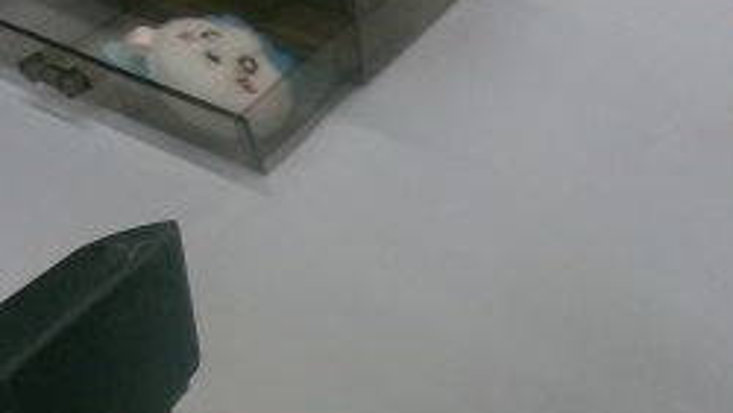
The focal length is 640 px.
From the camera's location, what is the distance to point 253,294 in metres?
0.235

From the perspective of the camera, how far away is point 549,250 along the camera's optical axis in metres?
0.237

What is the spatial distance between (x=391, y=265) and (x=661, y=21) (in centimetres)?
22.9

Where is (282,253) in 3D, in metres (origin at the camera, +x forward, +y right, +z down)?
(0.247, -0.030, 0.018)

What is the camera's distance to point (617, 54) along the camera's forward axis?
327mm

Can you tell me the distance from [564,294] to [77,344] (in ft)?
0.607

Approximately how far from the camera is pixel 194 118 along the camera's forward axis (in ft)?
0.913

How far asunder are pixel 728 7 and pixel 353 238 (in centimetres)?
27.3

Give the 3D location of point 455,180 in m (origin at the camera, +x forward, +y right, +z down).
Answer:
(0.269, 0.038, -0.011)

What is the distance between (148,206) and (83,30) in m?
0.149

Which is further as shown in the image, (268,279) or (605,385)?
(268,279)

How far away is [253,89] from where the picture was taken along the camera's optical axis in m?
0.280

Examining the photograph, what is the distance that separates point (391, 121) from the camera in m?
0.299

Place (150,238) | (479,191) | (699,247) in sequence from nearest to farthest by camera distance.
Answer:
(150,238), (699,247), (479,191)

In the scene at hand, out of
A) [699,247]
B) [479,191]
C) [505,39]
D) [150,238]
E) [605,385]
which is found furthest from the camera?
[505,39]

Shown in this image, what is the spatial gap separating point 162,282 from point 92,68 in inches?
9.78

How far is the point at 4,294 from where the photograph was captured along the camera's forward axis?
243 millimetres

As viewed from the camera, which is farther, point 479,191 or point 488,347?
point 479,191

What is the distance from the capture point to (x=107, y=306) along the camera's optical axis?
0.234 ft

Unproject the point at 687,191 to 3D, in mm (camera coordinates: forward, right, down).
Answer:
(253, 135, -7)

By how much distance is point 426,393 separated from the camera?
0.654 ft

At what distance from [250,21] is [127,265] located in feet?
0.960
